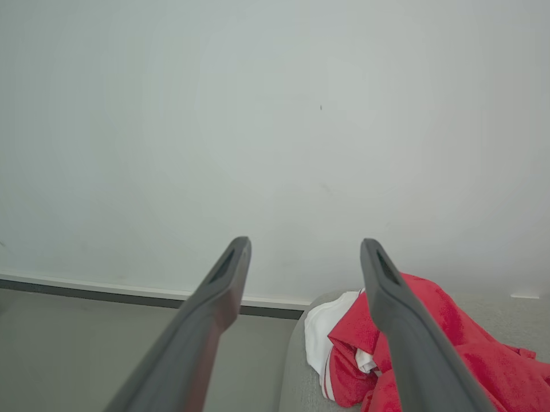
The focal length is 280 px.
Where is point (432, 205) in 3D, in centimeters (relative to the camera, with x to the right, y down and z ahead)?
(34.4, -0.4, 57.9)

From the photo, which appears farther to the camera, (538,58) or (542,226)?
(542,226)

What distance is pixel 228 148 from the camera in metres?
0.607

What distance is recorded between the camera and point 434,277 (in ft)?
2.174

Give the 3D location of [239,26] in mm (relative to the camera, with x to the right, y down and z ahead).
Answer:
(-59, -304, 504)

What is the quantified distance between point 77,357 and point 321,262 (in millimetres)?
660

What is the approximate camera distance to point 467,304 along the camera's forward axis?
15.39 inches

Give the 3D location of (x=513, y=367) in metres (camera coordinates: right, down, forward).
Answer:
(0.199, 0.135, 0.198)

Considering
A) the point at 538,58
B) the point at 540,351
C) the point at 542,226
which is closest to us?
the point at 540,351

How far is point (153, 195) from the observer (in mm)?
689

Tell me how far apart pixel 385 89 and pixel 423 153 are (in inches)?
5.74

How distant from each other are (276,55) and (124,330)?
0.787m

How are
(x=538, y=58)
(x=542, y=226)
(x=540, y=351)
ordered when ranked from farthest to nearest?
(x=542, y=226) > (x=538, y=58) > (x=540, y=351)

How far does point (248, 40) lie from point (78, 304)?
2.867ft

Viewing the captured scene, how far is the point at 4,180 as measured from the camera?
2.433 ft

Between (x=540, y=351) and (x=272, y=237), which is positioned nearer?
(x=540, y=351)

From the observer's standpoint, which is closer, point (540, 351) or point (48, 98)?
point (540, 351)

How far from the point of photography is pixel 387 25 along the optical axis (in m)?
0.458

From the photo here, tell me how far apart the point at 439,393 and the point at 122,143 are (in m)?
0.710

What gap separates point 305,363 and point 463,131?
49.8cm

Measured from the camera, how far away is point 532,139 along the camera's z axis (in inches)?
18.87

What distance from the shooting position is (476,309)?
0.379 metres

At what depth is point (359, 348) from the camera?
288mm
